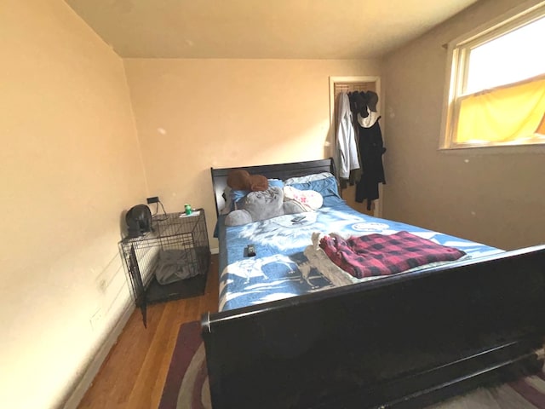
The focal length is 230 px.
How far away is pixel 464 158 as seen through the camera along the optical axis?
216 cm

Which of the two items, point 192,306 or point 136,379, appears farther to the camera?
point 192,306

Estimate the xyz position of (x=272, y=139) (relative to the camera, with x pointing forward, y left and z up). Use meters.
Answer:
(2.91, -0.01, 0.82)

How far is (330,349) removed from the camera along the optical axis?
830mm

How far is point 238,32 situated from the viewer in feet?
6.86

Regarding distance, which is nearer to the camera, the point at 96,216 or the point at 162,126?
the point at 96,216

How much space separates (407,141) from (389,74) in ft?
2.99

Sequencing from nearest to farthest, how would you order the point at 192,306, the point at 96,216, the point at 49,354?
the point at 49,354 < the point at 96,216 < the point at 192,306

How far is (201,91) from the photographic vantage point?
2654mm

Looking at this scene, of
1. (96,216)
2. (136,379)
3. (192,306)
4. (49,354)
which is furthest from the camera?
(192,306)

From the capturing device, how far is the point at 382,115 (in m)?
3.13

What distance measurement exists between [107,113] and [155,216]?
1141 millimetres

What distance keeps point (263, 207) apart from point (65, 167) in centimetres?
149

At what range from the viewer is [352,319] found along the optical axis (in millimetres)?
832

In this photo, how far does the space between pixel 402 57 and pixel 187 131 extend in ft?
8.65

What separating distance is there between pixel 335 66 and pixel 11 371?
3592 mm

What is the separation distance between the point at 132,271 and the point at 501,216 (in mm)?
3144

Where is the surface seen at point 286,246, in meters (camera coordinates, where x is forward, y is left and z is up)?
(1.58, -0.10, -0.29)

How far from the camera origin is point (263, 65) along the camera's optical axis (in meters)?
2.73

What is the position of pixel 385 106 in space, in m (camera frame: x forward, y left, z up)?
(3.08, -1.50, 1.29)

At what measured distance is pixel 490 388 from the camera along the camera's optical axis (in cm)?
105

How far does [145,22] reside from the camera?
6.06 ft

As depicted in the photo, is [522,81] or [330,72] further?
[330,72]
